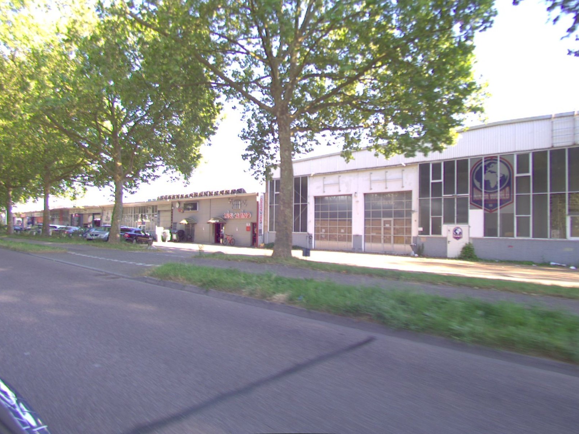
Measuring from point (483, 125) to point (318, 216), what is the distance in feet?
46.6

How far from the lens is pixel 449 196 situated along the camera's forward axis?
923 inches

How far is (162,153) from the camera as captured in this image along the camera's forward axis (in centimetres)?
2851

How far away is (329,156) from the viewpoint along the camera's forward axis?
3008cm

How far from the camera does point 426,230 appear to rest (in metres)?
24.4

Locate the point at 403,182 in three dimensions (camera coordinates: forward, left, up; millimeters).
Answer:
(25957, -8267, 2396)

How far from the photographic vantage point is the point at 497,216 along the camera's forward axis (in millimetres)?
21532

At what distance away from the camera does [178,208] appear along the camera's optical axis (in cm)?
4580

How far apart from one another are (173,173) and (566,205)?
2460 cm

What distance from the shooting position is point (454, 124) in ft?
37.5

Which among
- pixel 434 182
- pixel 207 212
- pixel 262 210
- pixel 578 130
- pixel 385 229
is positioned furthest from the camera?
pixel 207 212

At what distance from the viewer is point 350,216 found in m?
29.0

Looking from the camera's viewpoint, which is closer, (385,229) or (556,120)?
(556,120)

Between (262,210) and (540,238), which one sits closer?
(540,238)

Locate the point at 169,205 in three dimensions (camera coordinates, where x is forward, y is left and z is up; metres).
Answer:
(48.03, 15.83, 1.54)

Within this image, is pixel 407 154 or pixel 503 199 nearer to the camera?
pixel 503 199

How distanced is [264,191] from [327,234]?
325 inches

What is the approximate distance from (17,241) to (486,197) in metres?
27.8

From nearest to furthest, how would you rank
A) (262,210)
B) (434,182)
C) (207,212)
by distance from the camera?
(434,182) < (262,210) < (207,212)

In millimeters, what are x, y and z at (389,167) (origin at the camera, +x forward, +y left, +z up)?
(26460, -7416, 3565)

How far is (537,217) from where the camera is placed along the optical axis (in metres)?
20.2

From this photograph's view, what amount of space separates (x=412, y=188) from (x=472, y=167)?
414 centimetres

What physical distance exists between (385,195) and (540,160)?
983 centimetres
